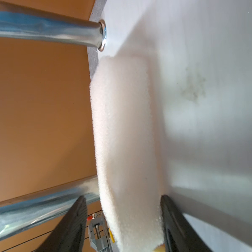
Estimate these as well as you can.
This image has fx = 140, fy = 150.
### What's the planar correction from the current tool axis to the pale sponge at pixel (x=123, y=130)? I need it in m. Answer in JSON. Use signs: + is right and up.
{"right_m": 0.00, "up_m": 0.04}

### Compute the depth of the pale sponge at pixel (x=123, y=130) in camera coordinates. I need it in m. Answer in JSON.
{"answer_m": 0.09}

